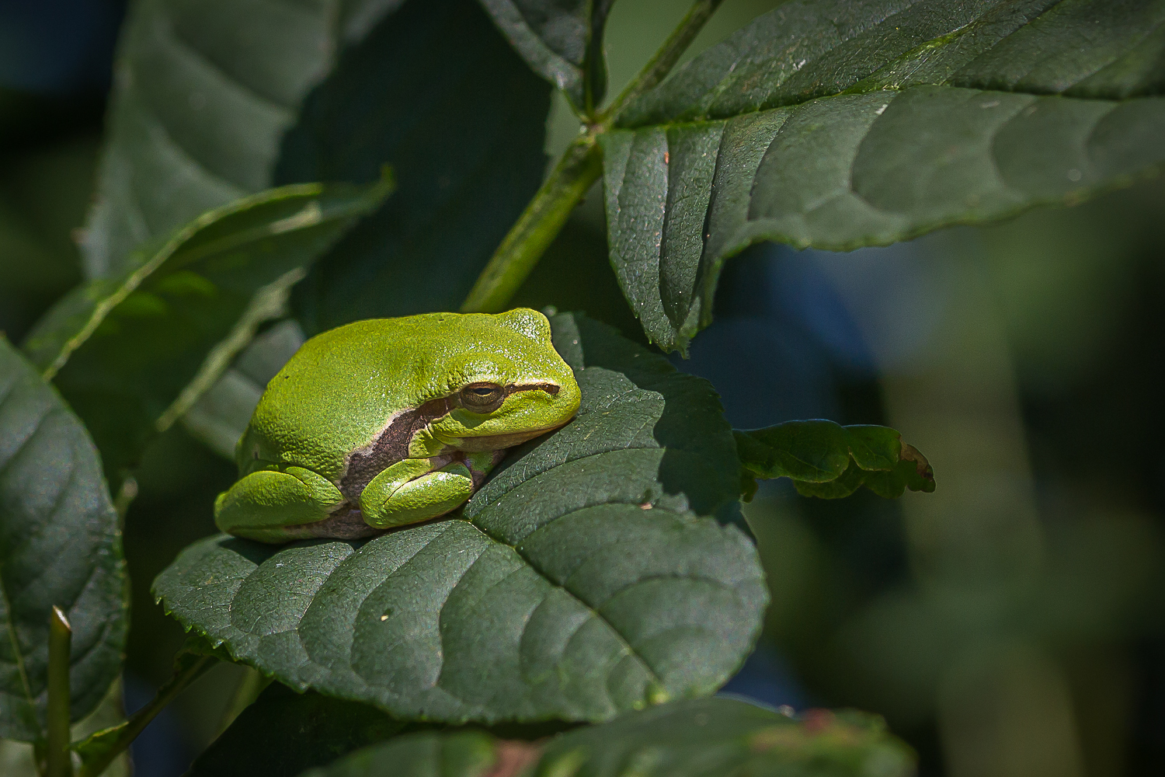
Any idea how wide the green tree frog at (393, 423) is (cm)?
2.2cm
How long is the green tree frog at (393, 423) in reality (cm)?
3.9cm
